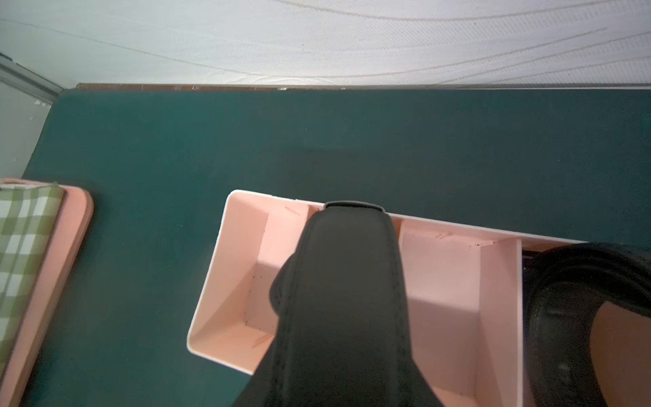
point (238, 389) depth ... 227 millimetres
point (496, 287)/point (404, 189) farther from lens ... point (404, 189)
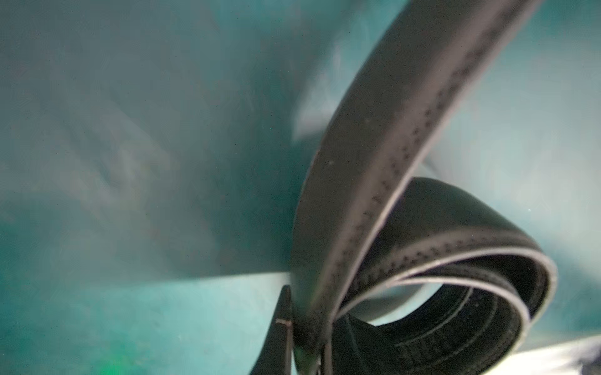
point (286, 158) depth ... 83 millimetres
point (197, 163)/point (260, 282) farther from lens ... point (260, 282)
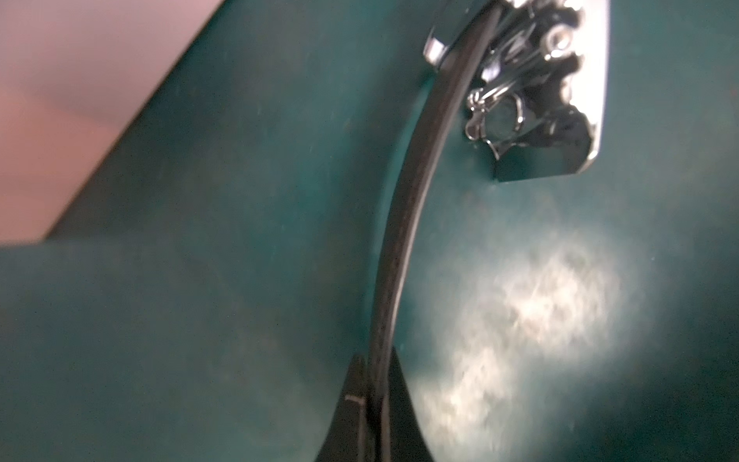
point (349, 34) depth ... 105 millimetres
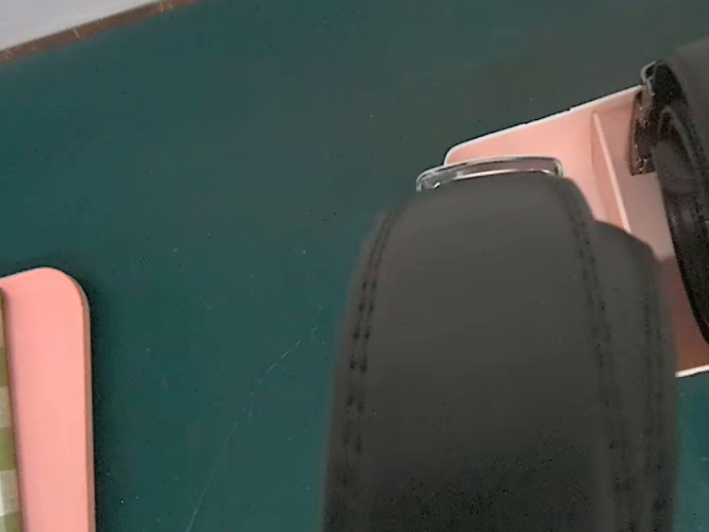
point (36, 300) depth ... 452 millimetres
